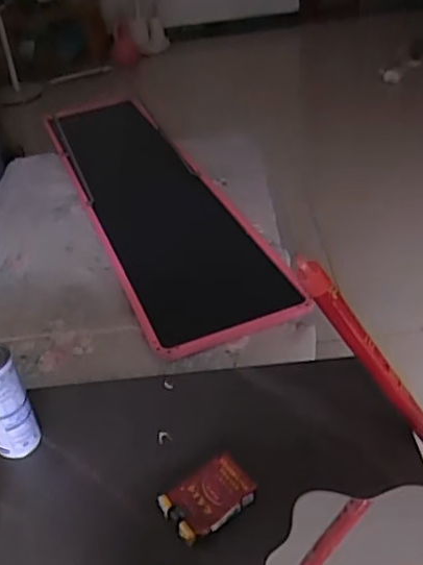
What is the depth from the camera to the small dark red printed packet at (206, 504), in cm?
63.6
